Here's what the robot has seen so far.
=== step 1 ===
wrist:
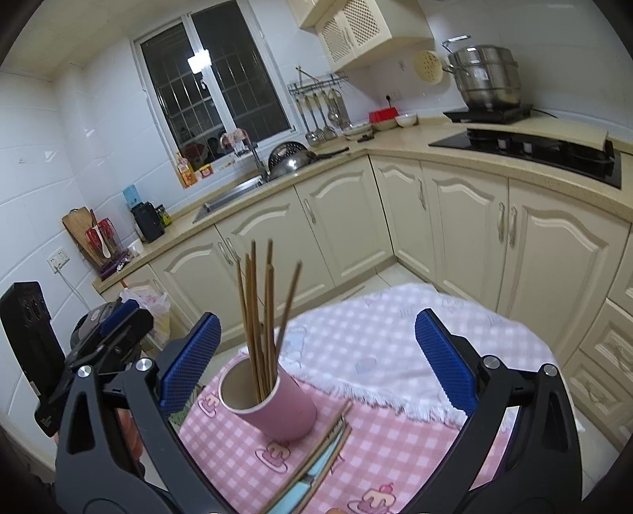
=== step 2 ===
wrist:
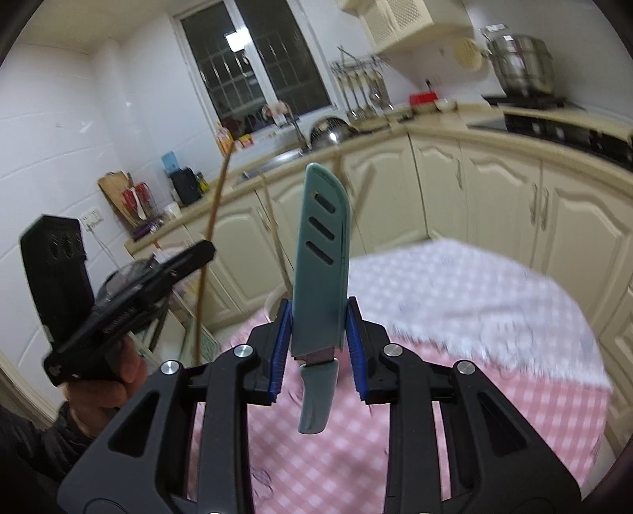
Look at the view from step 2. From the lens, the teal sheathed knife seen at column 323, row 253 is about 0.1 meters away.
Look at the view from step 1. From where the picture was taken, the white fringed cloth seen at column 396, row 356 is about 0.3 meters away.
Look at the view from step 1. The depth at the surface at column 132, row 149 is 1.2 meters.
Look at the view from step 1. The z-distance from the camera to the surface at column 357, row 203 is 1.3 meters.
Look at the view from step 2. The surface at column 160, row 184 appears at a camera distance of 1.4 meters.
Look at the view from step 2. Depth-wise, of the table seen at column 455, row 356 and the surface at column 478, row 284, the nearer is the table seen at column 455, row 356.
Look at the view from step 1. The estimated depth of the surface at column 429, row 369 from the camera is 0.3 meters.
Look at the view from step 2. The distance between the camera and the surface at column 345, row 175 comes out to 1.2 meters.
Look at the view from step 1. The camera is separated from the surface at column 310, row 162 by 1.3 meters.
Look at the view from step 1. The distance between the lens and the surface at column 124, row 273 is 1.0 meters.
